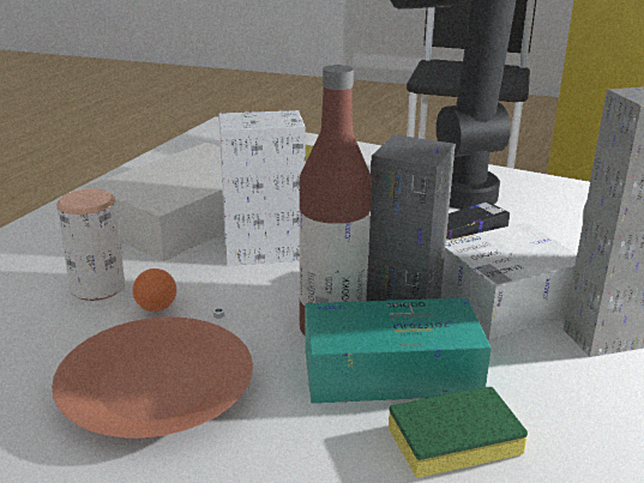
How much is the distance from the box at [509, 277] to the sponge at [456, 430]?
A. 428 millimeters
B. 224 millimeters
=> B
Could you estimate how far the can at [91, 243] is from the camera?
A. 106 millimeters
B. 216 millimeters
C. 898 millimeters
D. 441 millimeters
=> C
I want to know how far the sponge at [456, 430] is from the camera.
A. 698 millimeters
B. 1114 millimeters
=> A
Identify the one closer to the camera: the point at [573, 225] or the box at [509, 277].
A. the point at [573, 225]
B. the box at [509, 277]
=> B
Quick sanity check: the point at [627, 392] more than 500 millimeters out from the camera?
A. Yes
B. No
=> A
Looking at this photo, what's the depth of the point at [64, 356]?
A. 1460 millimeters
B. 836 millimeters
C. 274 millimeters
D. 478 millimeters
=> B
